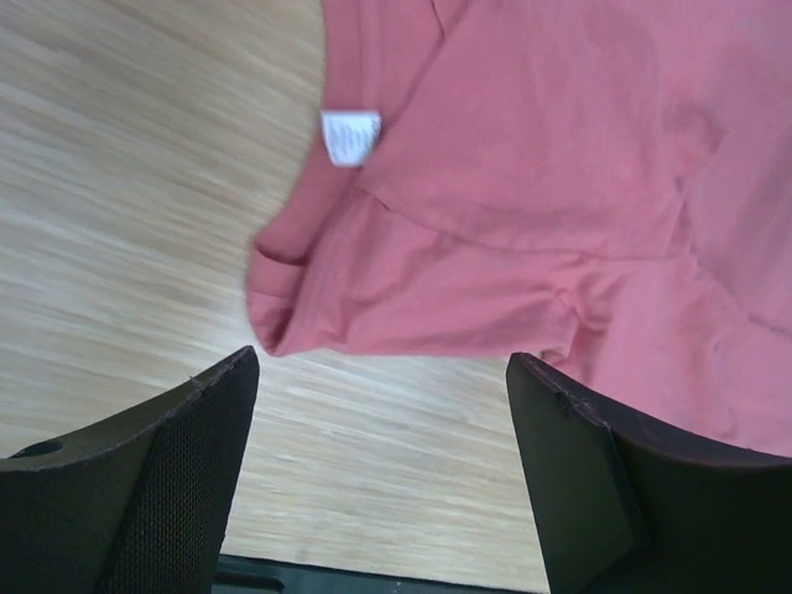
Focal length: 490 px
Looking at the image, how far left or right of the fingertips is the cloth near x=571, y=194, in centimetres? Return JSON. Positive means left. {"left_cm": -11.7}
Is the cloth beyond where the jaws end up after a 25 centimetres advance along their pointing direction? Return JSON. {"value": false}
